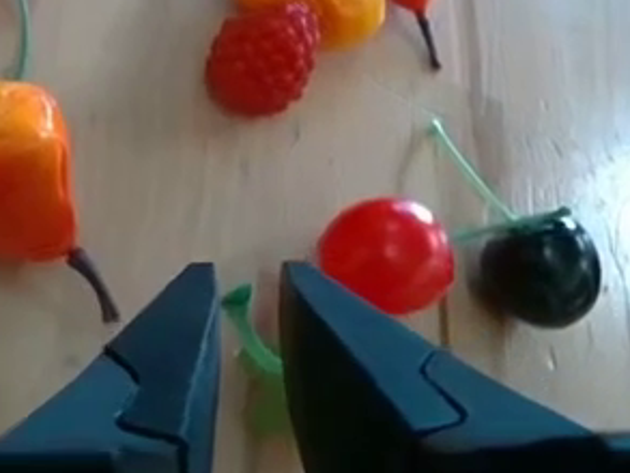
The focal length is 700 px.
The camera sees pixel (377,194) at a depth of 6.5 inches.
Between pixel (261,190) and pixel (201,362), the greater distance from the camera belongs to pixel (261,190).
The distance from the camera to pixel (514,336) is 6.7 inches.
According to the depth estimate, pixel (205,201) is 5.6 inches from the camera.
